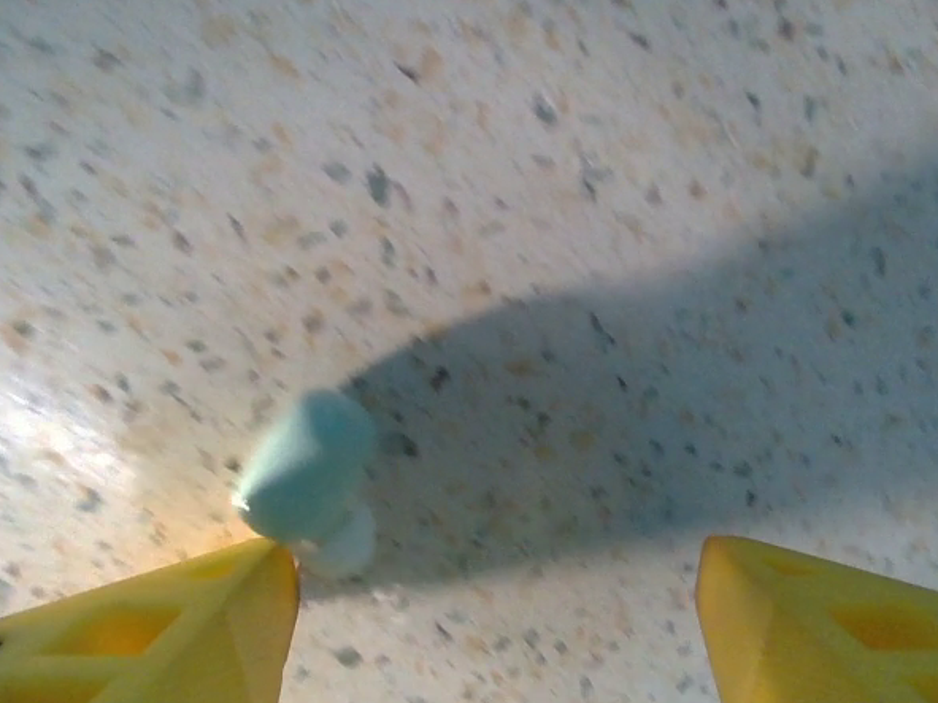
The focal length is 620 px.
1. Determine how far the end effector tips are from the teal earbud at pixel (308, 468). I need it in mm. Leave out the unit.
32
